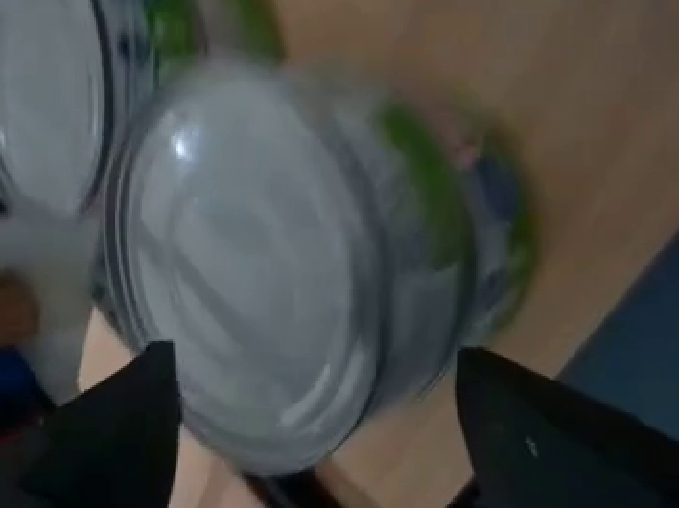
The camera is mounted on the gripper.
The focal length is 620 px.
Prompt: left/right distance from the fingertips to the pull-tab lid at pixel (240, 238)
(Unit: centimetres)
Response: left: 1.7 cm

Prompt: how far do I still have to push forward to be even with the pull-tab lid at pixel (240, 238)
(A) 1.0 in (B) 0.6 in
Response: (A)

